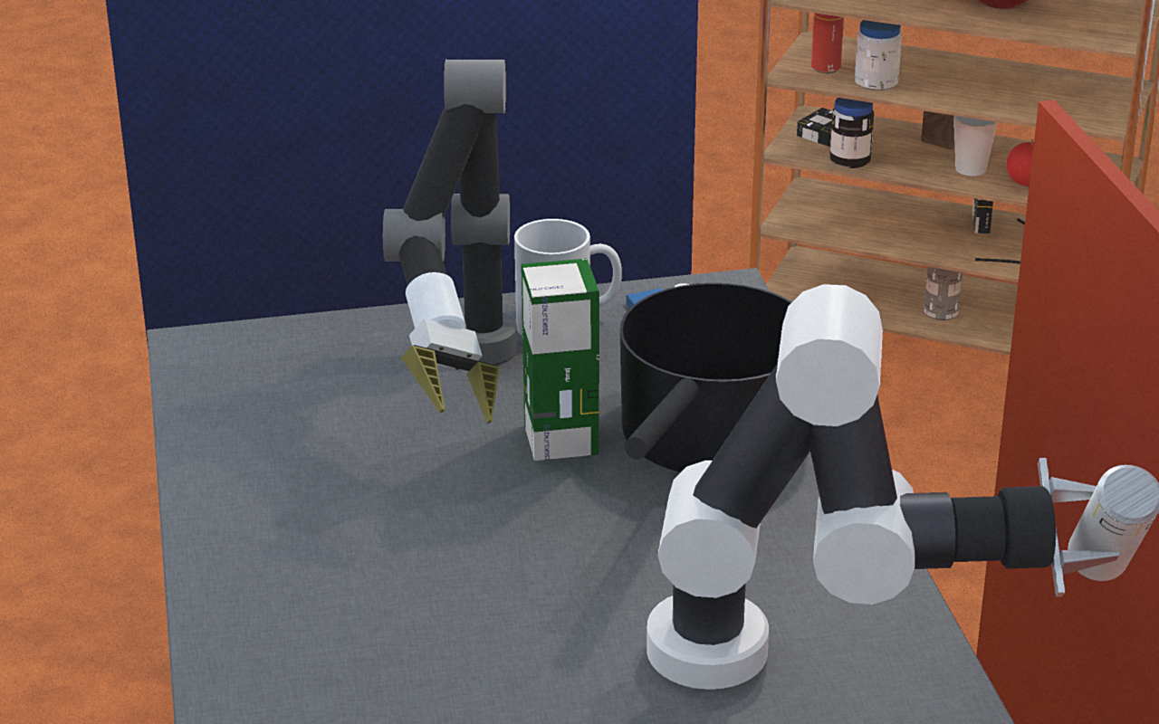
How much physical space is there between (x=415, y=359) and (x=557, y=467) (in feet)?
0.665

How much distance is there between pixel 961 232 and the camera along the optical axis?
4.068 meters

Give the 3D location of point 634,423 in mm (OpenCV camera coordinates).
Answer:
(56, 62, 2263)

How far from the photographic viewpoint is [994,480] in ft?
11.988

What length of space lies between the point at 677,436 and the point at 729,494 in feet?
1.180

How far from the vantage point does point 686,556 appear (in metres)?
1.887

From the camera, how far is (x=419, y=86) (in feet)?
9.148

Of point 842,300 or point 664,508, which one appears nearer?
point 842,300

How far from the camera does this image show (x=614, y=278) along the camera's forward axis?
8.124 ft

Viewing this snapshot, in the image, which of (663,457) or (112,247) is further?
(112,247)

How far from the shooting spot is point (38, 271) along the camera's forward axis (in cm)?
428.2

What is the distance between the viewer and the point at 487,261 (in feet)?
7.784

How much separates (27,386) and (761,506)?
91.96 inches

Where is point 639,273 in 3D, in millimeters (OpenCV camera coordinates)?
(81, -119, 2992)

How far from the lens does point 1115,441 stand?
2476 mm

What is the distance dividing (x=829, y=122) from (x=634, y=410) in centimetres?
190.4
